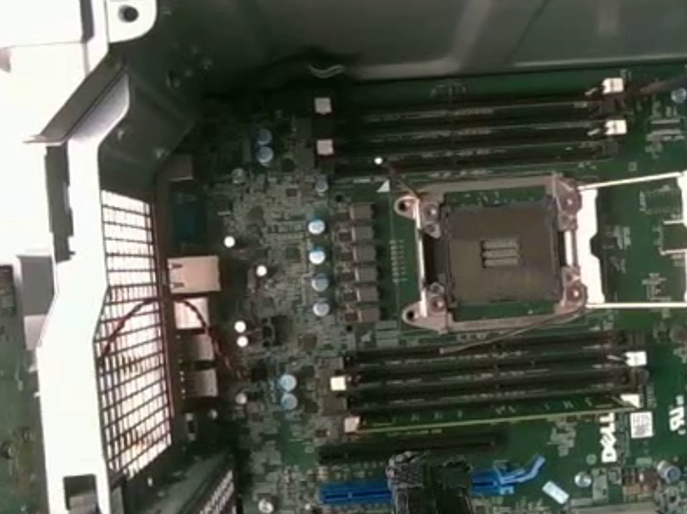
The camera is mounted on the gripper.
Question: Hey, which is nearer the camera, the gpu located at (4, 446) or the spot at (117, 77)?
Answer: The spot at (117, 77) is closest.

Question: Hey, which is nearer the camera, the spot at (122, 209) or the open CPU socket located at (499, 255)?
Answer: The spot at (122, 209) is closest.

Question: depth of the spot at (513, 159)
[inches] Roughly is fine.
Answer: Maybe 14 in.

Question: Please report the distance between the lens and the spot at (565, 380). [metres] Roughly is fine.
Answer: That's 0.34 m.

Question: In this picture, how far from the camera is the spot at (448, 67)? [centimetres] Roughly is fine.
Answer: Roughly 34 cm from the viewpoint.

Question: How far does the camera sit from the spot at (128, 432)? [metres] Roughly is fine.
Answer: Estimated at 0.27 m.

